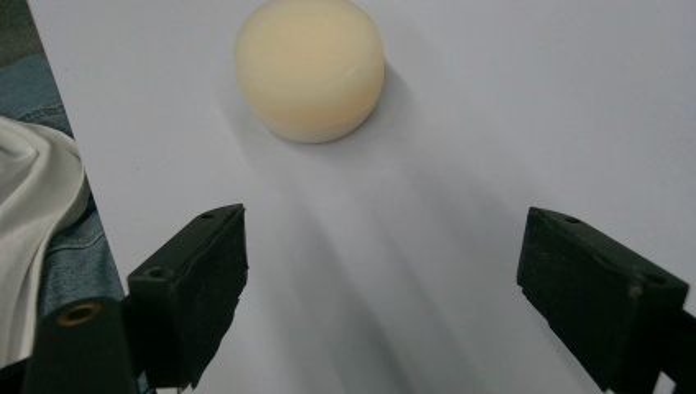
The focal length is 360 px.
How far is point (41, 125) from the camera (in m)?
0.290
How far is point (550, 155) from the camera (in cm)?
16.0
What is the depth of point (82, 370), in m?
0.046
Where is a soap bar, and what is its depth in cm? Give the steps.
Location: (307, 48)
Endpoints: (235, 71), (383, 71)
Apparent size = 383 − 235 = 148 px
Physical size ≈ 6.1 cm
Depth = focal length × physical size / apparent size = 360 × 6.1 / 148 = 14.8 cm
